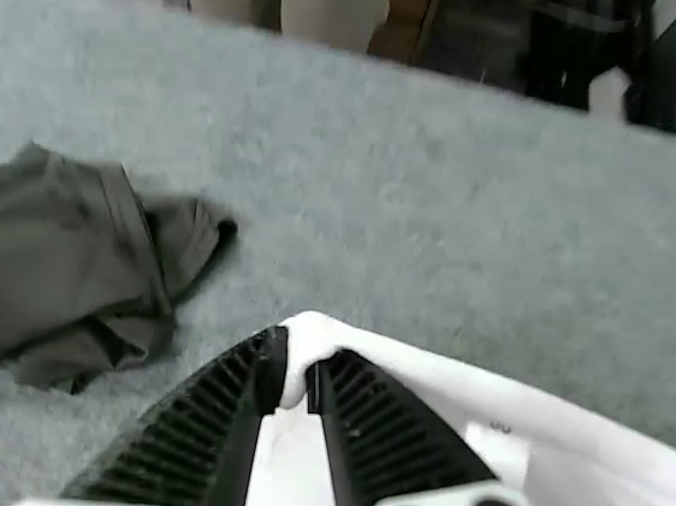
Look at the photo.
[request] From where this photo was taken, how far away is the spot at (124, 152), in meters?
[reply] 0.383 meters
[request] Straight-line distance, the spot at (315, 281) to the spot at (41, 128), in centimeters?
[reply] 22.9 centimeters
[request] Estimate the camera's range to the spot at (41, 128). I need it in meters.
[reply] 0.386 meters
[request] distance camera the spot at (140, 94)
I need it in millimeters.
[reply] 408 millimeters
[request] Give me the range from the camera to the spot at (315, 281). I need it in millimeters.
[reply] 352 millimeters
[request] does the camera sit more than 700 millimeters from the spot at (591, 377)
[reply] nope
